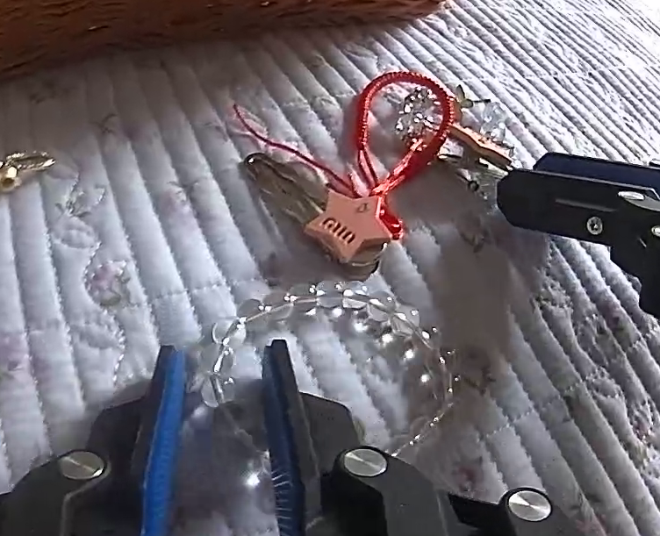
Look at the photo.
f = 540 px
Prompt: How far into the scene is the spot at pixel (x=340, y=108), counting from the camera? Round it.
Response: Around 19 centimetres.

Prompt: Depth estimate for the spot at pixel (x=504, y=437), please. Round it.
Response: Around 13 centimetres.

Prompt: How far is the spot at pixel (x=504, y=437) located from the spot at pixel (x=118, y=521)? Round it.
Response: Around 10 centimetres.

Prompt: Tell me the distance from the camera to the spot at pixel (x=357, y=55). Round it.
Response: Around 22 centimetres.

